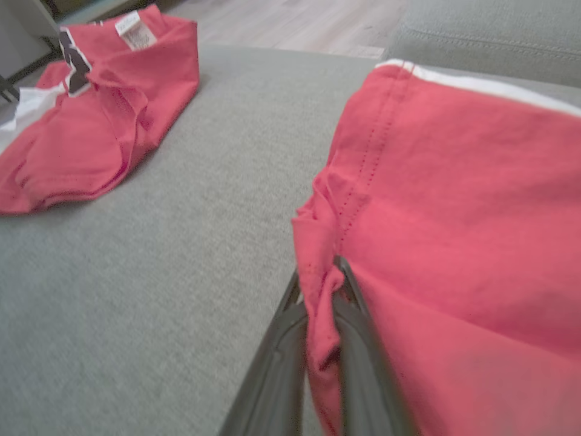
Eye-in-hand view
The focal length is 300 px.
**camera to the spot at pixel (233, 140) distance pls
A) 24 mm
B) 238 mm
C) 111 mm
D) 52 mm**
B

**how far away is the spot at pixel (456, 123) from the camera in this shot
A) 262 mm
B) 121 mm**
B

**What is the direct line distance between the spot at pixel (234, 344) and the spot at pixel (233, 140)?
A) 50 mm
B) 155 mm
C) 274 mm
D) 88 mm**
B

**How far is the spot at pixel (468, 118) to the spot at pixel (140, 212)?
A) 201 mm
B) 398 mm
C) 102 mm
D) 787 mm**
A

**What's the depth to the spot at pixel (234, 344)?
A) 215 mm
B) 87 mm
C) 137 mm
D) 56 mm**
C

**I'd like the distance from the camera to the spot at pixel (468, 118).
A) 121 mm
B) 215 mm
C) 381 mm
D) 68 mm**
A

